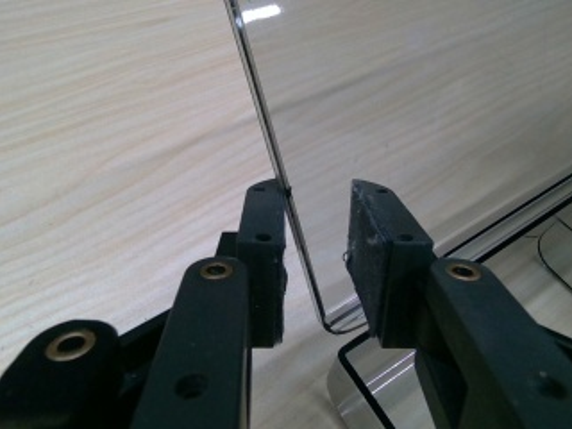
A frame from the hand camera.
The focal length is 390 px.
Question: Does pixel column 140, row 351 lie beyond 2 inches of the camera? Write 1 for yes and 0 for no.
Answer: 1

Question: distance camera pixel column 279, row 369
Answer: Approx. 5.9 inches

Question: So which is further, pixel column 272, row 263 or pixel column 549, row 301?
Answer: Pixel column 549, row 301

